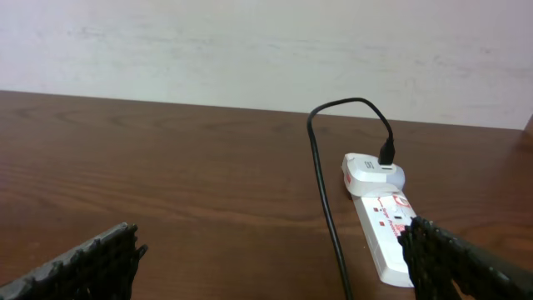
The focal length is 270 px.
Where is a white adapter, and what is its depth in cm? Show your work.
Pixel: (375, 182)
Opposite edges: (362, 226), (411, 208)
Apparent size = sqrt((411 - 362)**2 + (226 - 208)**2) = 52 px
True size ~ 6.2 cm
Distance = focal length * true size / apparent size = 270 * 6.2 / 52 = 32.2 cm
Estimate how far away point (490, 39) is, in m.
0.503
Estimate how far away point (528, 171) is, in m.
0.437
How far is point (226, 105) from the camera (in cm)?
61.1
